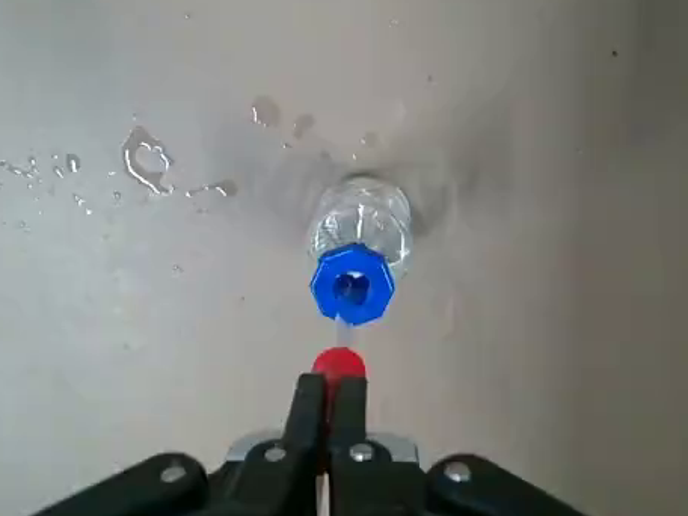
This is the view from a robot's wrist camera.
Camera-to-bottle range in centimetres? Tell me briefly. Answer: I'd say 27.0 cm.
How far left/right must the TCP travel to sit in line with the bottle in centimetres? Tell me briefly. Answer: 0.5 cm right, approximately.
